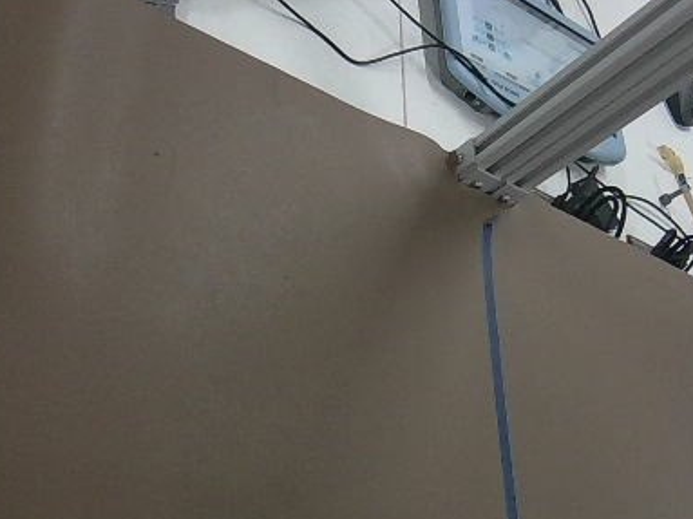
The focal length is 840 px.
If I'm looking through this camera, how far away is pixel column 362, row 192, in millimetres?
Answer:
618 mm.
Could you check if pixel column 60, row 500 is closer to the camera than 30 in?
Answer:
Yes.
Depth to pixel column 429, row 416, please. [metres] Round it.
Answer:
0.56 m.
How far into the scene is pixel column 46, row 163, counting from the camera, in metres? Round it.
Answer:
0.48 m.
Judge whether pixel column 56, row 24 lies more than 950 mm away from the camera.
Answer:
No.
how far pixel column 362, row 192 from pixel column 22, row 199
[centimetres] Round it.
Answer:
24 cm.
